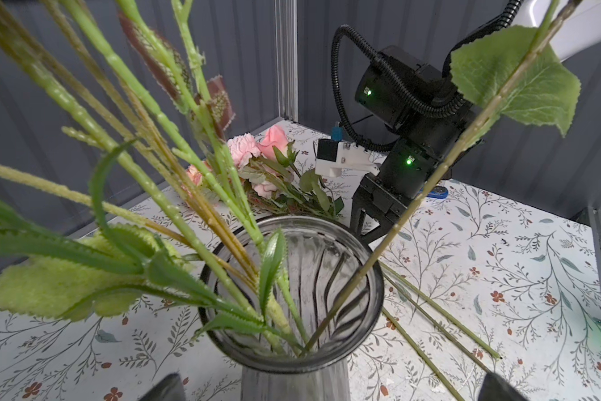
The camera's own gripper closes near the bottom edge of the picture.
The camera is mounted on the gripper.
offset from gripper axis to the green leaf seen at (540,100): 4 inches right / 3 inches up
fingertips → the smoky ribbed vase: 4 inches
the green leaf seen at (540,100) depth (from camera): 6 inches
